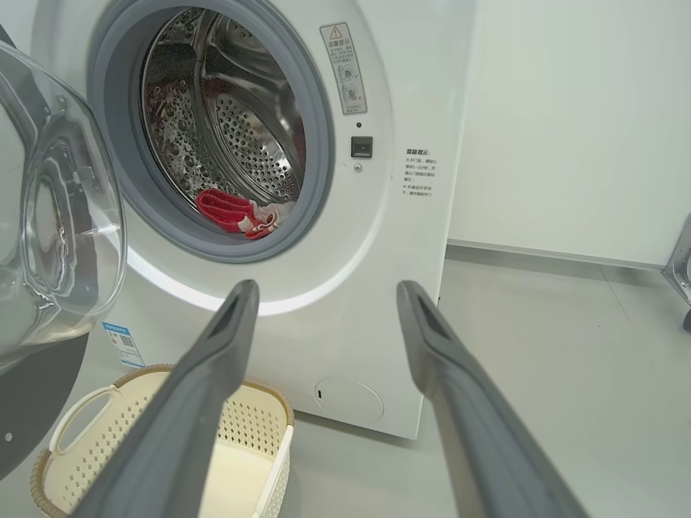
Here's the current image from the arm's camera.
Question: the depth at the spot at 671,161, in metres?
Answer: 0.758

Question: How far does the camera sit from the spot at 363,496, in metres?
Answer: 0.435

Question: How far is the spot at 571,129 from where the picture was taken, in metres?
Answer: 0.774

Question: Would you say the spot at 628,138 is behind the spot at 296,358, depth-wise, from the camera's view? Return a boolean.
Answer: true

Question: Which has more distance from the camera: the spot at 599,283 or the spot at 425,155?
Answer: spot at 599,283

